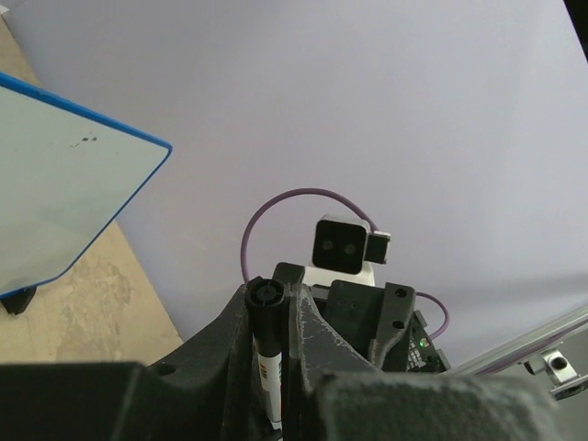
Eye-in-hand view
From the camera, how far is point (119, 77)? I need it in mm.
Point (119, 77) sits about 752 millimeters away.

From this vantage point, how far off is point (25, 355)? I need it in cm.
About 39.7 centimeters.

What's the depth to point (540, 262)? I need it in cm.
79.8 centimeters or so.

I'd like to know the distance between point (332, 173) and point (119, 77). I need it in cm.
Roughly 44.5 centimeters.

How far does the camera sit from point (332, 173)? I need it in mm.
Its depth is about 775 millimeters.

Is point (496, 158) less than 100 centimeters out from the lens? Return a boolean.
true

